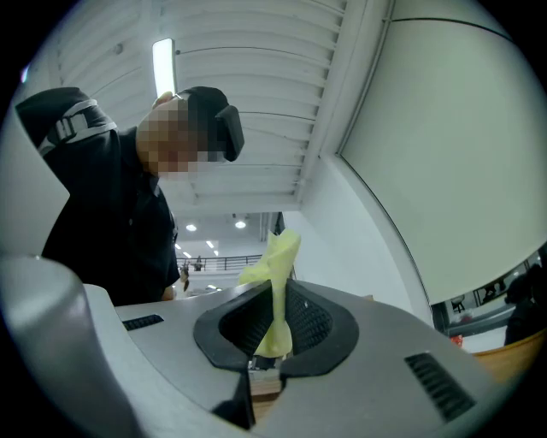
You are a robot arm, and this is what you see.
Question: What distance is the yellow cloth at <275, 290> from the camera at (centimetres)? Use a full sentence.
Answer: The z-distance from the camera to the yellow cloth at <275, 290> is 9.8 cm.

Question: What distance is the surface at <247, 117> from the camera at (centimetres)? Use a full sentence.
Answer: The surface at <247, 117> is at a depth of 128.2 cm.

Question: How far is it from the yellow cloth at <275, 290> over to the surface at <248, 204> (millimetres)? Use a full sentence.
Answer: Going straight from the yellow cloth at <275, 290> to the surface at <248, 204> covers 2218 mm.

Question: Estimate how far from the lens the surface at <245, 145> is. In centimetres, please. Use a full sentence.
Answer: The range from the camera to the surface at <245, 145> is 157.4 cm.

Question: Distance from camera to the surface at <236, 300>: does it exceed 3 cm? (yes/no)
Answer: Yes.

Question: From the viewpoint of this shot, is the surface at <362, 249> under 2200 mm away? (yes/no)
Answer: Yes.

